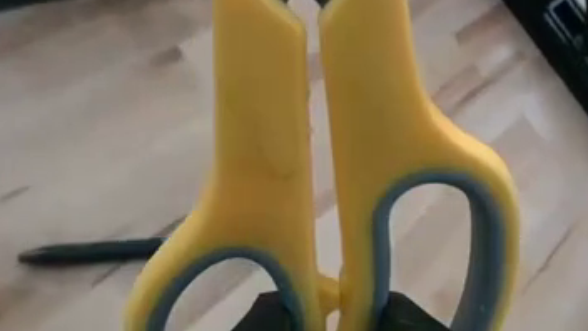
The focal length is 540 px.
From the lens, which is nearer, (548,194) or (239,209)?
(239,209)

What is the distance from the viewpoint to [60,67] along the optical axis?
0.281 meters

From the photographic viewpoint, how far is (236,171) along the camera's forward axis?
0.078 metres

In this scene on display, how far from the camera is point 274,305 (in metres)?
0.095

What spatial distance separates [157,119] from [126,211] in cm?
5.7

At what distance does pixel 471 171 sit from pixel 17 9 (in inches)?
10.72

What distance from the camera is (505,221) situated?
0.091m

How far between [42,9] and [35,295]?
0.497 feet

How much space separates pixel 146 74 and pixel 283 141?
0.806 ft

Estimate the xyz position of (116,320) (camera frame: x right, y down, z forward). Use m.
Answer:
(-0.083, 0.072, 0.243)

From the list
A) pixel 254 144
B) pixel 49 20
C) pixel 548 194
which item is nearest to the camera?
pixel 254 144

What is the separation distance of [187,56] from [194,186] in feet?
0.267

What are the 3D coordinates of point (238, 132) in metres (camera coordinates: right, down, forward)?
(-0.008, -0.004, 0.075)

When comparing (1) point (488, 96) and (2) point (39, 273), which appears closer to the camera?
(2) point (39, 273)

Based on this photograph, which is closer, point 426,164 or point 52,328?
point 426,164

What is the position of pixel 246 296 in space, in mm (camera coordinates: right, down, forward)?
(-25, 69, 279)

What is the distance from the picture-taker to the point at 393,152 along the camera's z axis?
81 mm

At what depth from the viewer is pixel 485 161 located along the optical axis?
87 millimetres

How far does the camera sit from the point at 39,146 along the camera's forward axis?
0.259 metres

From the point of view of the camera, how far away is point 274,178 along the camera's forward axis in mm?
80

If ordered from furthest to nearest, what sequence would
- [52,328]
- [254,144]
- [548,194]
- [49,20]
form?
[548,194] > [49,20] > [52,328] > [254,144]

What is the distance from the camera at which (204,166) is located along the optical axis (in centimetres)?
29.9
